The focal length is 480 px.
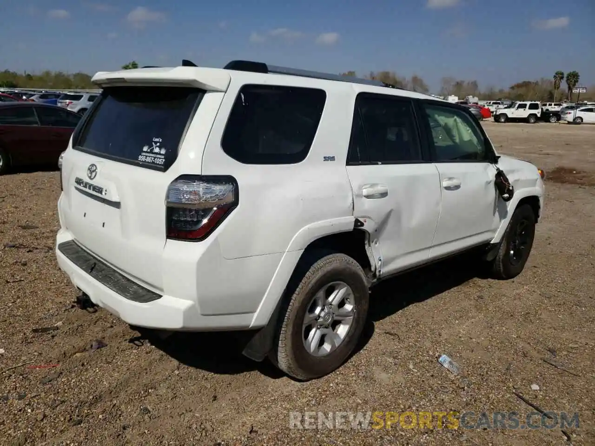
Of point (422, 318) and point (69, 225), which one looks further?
point (422, 318)

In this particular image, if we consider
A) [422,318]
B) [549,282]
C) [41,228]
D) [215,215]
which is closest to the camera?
[215,215]

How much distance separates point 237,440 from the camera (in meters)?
2.60

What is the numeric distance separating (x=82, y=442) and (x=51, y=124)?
964 cm

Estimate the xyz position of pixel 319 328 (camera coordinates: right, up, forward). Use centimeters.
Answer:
(14, -67, 309)

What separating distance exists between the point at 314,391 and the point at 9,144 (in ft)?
30.9

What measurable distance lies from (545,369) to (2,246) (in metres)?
5.45

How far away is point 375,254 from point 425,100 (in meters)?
1.49

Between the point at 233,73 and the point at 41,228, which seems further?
the point at 41,228

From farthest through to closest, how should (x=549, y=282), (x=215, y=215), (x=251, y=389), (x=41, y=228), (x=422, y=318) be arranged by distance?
(x=41, y=228) → (x=549, y=282) → (x=422, y=318) → (x=251, y=389) → (x=215, y=215)

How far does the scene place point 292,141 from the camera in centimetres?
287

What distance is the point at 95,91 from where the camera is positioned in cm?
2733

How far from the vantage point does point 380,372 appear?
330 centimetres

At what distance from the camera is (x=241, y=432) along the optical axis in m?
2.66

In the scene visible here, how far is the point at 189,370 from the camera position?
3.22m

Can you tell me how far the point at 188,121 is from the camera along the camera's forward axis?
256cm

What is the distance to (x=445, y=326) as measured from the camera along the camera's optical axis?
4039 millimetres

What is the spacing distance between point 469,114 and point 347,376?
2748 mm

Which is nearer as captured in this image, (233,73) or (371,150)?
(233,73)

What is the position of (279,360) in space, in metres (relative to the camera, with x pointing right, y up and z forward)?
(-0.11, -0.84, 2.93)

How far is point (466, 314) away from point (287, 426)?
225cm

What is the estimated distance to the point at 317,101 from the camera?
10.0 feet

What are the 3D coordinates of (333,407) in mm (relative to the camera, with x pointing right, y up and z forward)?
(214, -1110, 2908)
